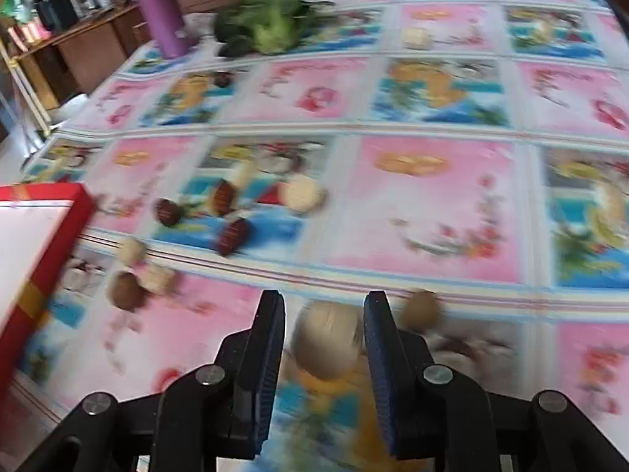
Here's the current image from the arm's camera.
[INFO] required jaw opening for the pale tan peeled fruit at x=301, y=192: 1.1 inches
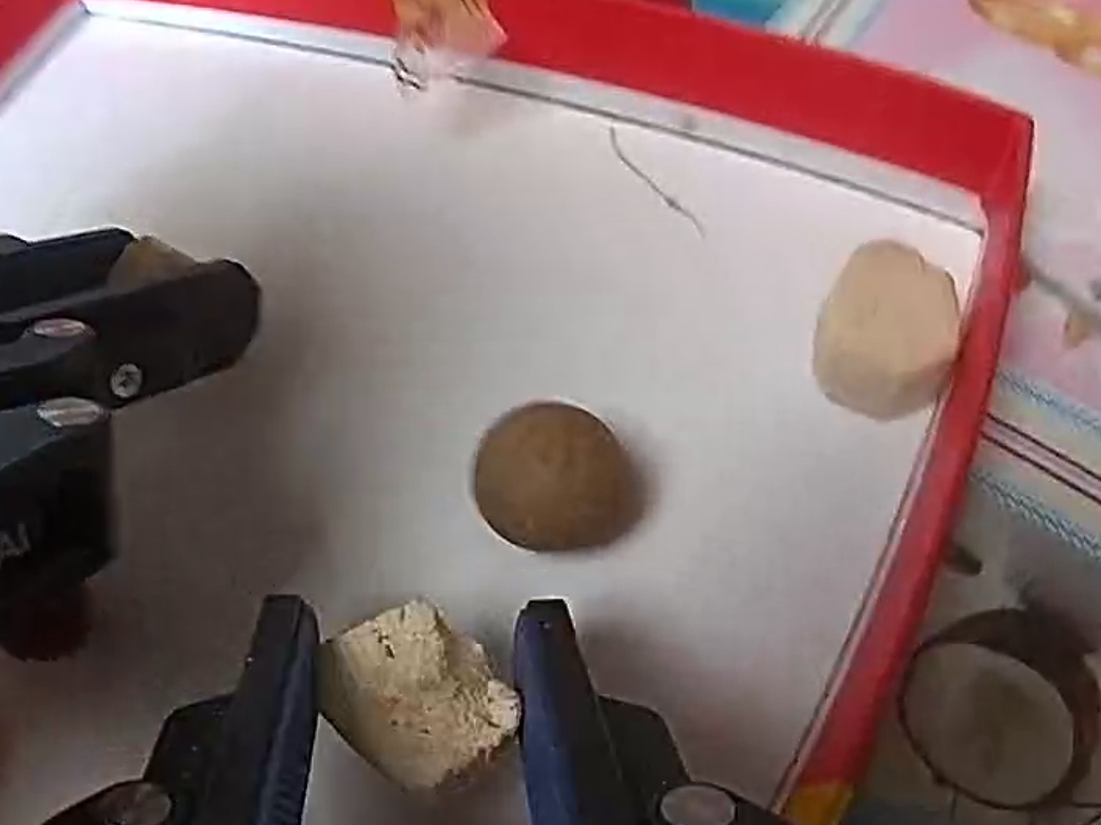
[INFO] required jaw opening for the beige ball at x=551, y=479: 0.9 inches
